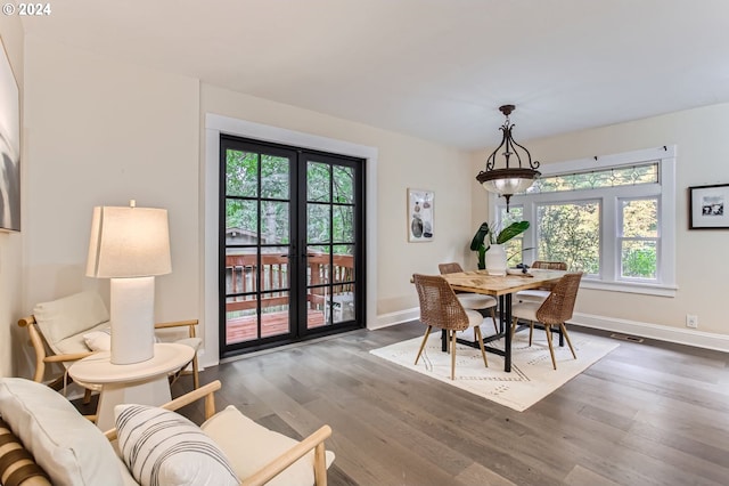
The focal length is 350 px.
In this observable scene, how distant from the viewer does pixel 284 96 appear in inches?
140

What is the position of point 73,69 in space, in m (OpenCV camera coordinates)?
(-2.16, -1.29, 2.62)

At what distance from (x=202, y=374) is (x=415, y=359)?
1949 mm

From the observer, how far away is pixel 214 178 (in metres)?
3.32

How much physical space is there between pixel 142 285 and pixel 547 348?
12.3ft

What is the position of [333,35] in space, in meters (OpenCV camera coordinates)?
(-0.22, -1.45, 2.46)

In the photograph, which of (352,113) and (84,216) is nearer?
(84,216)

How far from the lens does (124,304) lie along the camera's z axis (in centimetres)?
185

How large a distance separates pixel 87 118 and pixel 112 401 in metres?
2.12

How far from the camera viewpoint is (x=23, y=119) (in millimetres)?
2395

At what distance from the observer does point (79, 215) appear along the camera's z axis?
2637 mm

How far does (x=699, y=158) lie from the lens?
3.87 metres

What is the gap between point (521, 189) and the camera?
3438mm

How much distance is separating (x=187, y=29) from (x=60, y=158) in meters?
1.32

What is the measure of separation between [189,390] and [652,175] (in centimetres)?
539

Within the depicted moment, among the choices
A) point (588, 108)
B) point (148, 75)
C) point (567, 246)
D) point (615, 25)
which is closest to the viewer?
point (615, 25)

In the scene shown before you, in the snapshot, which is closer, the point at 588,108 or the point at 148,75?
the point at 148,75

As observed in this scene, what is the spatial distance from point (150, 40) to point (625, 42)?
134 inches

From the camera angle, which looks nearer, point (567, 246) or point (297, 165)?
point (297, 165)

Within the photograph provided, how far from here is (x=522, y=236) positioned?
540 cm

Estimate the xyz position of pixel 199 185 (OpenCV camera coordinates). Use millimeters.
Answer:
(-1523, -532, 3262)

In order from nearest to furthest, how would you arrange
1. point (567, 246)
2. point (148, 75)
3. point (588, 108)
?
1. point (148, 75)
2. point (588, 108)
3. point (567, 246)

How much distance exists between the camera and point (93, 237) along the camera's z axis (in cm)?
181
